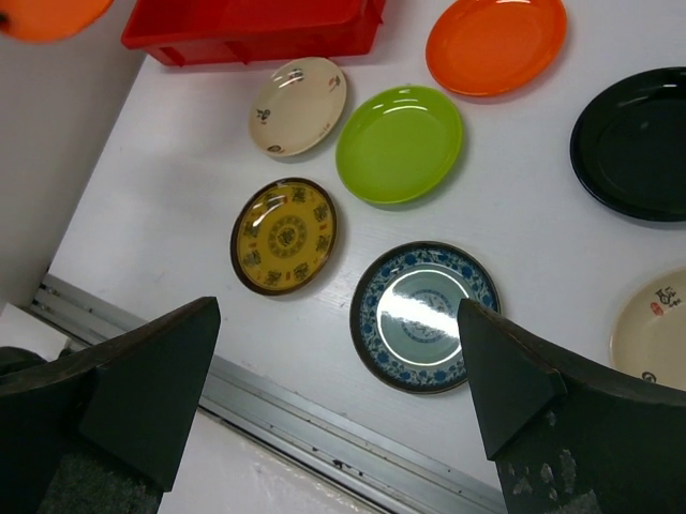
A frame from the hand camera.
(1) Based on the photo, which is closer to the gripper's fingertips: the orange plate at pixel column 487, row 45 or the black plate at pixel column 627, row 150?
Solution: black plate
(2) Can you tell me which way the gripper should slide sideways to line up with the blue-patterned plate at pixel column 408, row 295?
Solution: right
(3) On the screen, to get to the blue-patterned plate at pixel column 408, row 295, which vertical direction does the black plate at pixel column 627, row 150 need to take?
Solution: down
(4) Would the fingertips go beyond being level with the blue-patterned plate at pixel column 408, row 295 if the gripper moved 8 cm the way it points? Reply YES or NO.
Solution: NO
